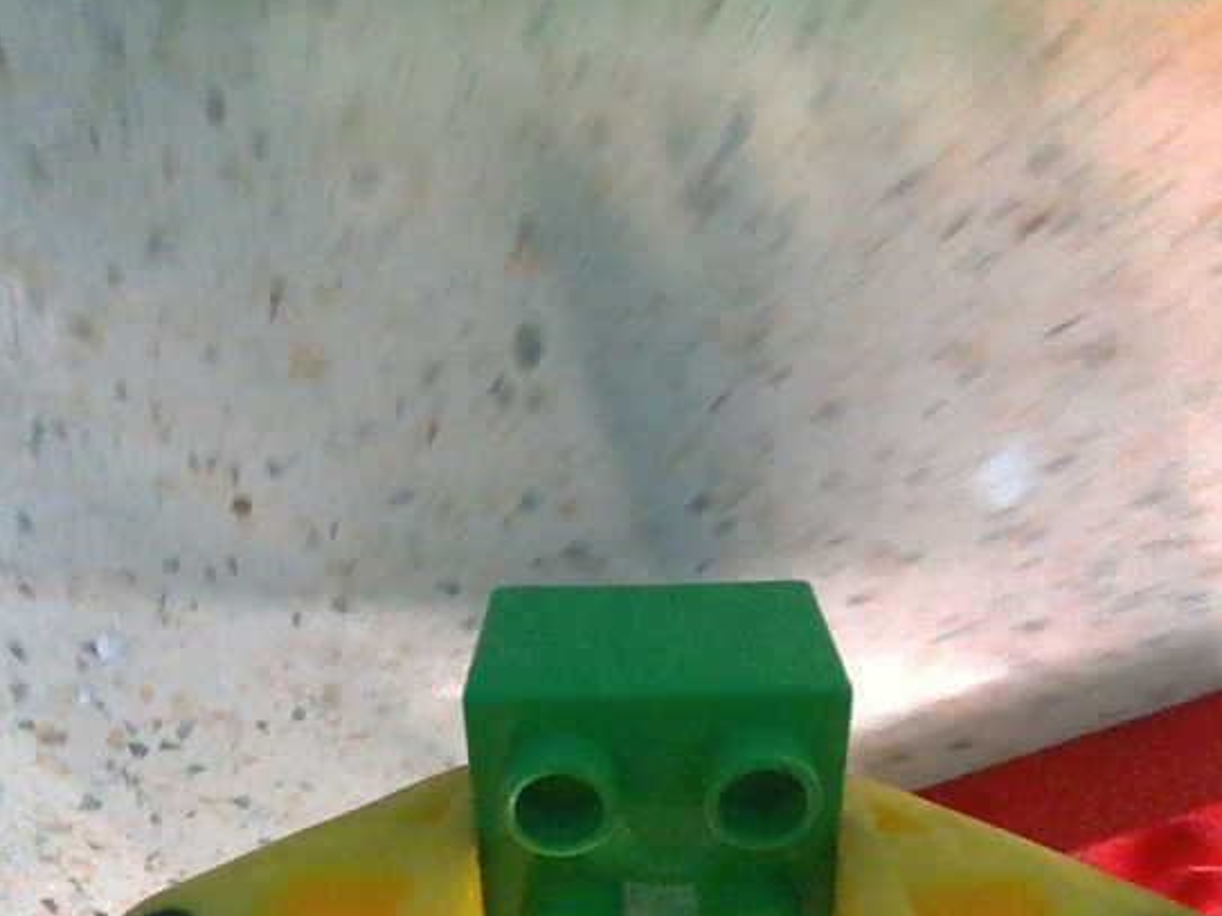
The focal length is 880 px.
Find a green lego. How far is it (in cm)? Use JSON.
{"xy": [660, 728], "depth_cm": 7.7}
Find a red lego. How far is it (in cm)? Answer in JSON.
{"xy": [1196, 802], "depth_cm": 11.4}
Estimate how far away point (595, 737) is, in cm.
7.7
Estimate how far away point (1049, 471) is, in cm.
11.5
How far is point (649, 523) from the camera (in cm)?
11.3
